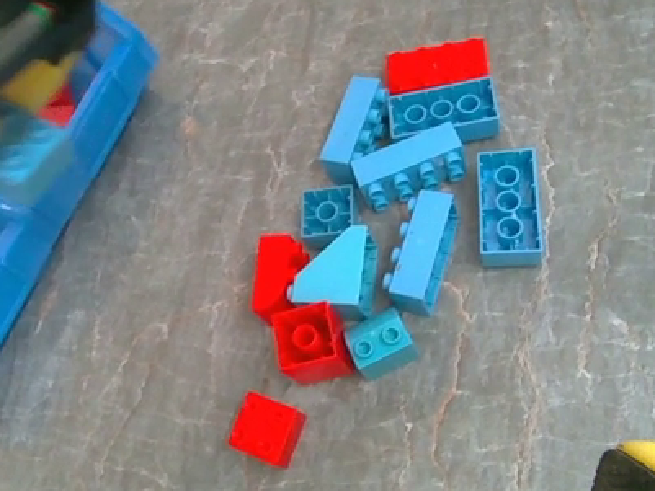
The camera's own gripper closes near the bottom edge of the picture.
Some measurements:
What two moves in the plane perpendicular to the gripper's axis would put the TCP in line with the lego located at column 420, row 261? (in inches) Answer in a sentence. Go 2.9 inches right and 3.7 inches down.
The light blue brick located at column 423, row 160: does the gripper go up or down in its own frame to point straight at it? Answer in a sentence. The gripper should go down.
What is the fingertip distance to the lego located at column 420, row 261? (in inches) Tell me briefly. roughly 10.4 inches
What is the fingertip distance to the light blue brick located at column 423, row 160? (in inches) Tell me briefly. roughly 11.8 inches
